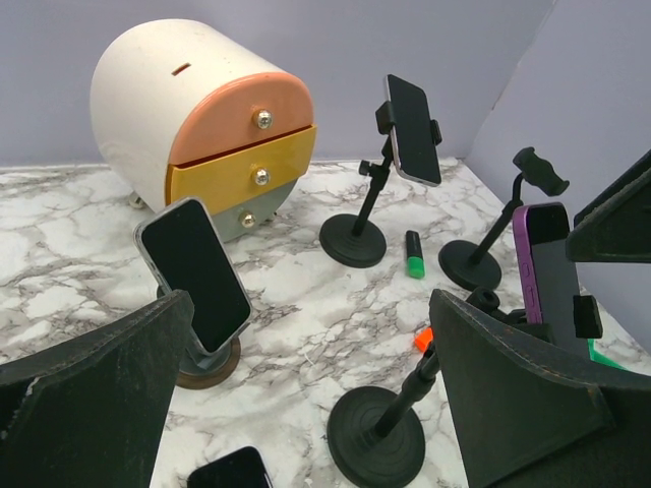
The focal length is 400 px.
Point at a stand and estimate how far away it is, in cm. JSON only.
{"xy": [469, 264], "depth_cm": 67.6}
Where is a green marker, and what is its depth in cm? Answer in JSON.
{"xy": [414, 251], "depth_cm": 66.6}
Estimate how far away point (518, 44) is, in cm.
80.3
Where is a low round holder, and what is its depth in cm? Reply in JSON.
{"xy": [376, 462], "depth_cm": 41.5}
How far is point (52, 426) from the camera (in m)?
0.07
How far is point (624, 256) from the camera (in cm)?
17.9
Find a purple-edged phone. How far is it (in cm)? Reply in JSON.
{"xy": [541, 226], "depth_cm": 21.9}
